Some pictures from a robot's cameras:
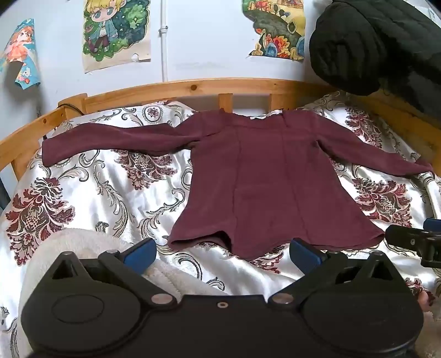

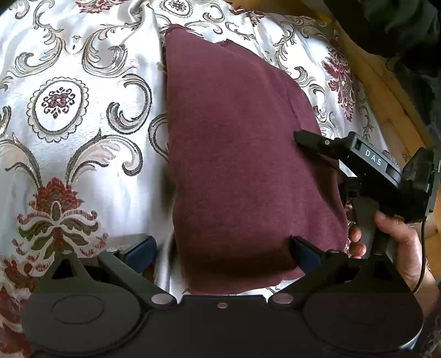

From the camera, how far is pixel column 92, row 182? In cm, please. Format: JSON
{"estimate_cm": 14.2}
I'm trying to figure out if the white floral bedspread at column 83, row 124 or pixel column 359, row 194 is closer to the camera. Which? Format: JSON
{"estimate": "white floral bedspread at column 83, row 124"}
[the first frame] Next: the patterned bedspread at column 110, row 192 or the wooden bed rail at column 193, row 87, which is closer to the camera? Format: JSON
{"estimate": "patterned bedspread"}
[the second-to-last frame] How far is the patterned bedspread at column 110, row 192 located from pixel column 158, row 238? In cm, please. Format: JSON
{"estimate_cm": 12.2}
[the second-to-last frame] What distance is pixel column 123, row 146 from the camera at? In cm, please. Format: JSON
{"estimate_cm": 41.7}
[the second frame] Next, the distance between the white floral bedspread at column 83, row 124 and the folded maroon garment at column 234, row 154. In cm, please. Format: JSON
{"estimate_cm": 13.6}
